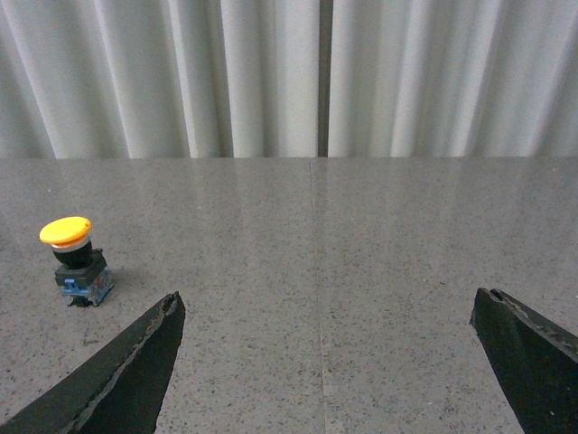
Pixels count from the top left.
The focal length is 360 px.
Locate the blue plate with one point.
I can't spot any blue plate.
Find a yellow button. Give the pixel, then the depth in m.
(73, 259), 0.300 m
